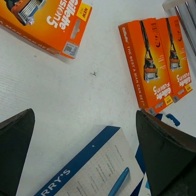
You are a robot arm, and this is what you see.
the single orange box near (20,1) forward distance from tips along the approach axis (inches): 6
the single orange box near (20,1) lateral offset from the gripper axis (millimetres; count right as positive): -87
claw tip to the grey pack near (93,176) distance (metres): 0.17
